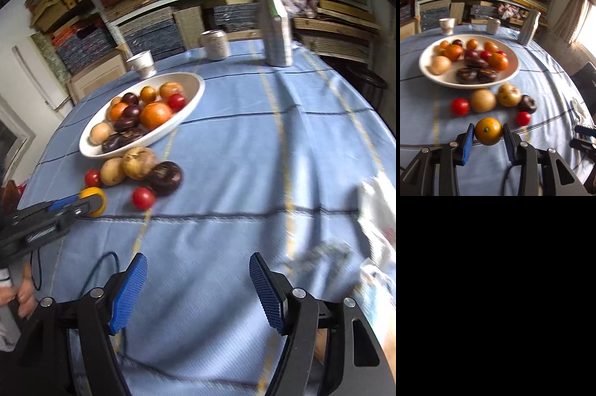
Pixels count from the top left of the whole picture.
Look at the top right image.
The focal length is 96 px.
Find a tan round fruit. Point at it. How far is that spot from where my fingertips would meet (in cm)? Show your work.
Where the fingertips would meet: at (488, 127), depth ≈ 13.1 cm
Tan round fruit: at (483, 100), depth ≈ 15.0 cm
Forward = object depth − fingertip depth = 15.0 − 13.1 = 1.9 cm
Right of the fingertips ≈ -0.7 cm
Down from the fingertips ≈ -3.8 cm
Straight-line distance = √(forward² + right² + down²) = √(1.9² + (-0.7)² + (-3.8)²) = 4.3 cm
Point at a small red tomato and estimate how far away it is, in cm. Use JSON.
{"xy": [522, 118], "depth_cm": 15.5}
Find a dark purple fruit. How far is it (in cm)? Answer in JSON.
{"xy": [527, 104], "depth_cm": 17.3}
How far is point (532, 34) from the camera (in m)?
0.343
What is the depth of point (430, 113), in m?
0.149
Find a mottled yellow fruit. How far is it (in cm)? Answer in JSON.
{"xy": [509, 95], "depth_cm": 15.7}
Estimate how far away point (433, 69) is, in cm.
16.5
